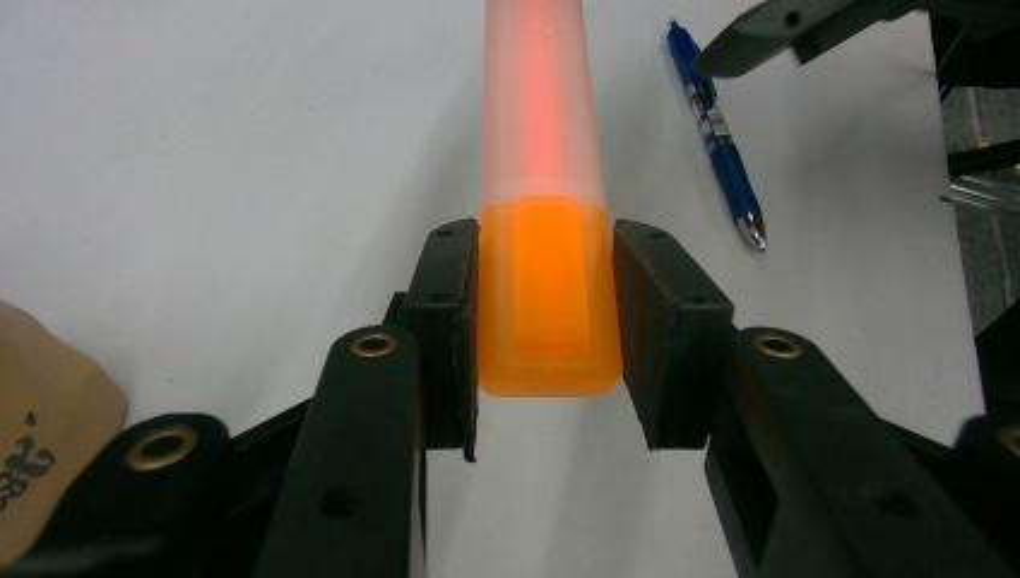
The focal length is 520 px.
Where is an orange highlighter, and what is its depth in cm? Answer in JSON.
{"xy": [547, 295], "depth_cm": 8.5}
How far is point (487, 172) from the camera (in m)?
0.102
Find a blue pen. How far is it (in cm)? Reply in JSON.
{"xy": [720, 157], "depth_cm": 23.4}
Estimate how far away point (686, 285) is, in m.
0.074
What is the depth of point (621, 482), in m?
0.168
